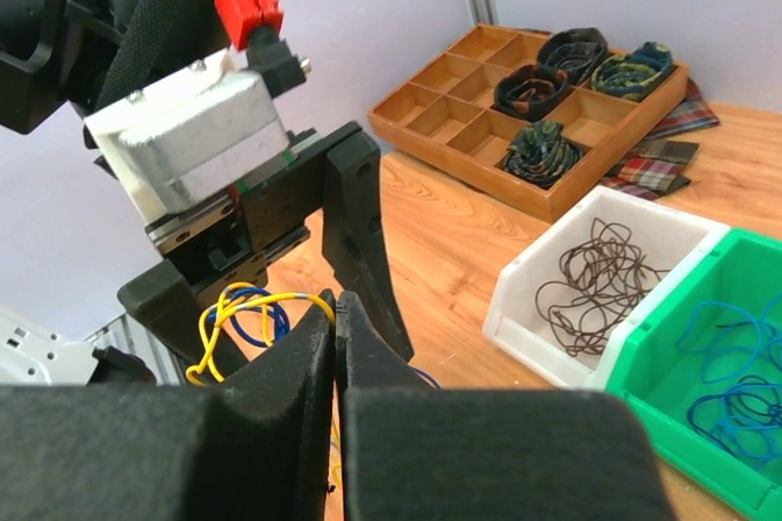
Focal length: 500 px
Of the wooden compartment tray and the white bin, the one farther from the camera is the wooden compartment tray.
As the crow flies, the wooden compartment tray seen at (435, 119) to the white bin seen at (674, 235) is 402 mm.
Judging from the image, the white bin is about 184 mm long.
